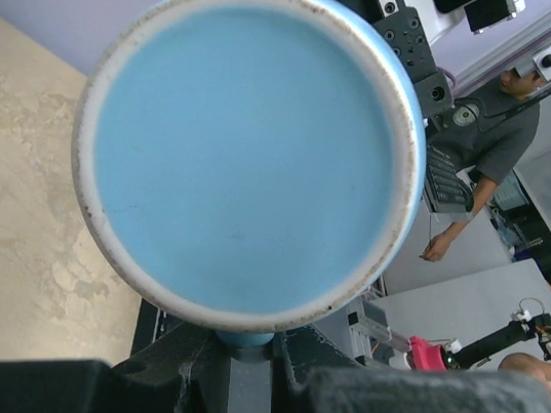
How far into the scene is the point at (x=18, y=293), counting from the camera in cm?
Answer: 46.8 centimeters
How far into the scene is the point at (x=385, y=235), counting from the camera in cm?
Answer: 7.1 centimeters
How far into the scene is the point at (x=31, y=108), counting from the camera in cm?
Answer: 61.8 centimeters
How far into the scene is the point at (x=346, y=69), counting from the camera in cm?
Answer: 6.7 centimeters
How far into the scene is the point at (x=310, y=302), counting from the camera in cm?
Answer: 7.5 centimeters
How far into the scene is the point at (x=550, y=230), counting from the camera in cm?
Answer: 231.2 centimeters
